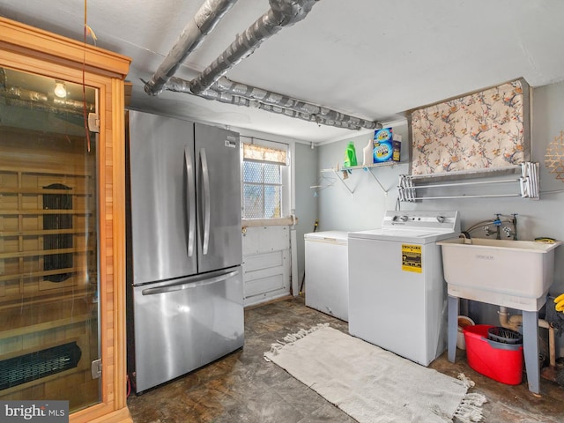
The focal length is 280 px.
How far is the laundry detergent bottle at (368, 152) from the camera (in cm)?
320.7
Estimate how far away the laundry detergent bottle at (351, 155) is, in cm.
348.0
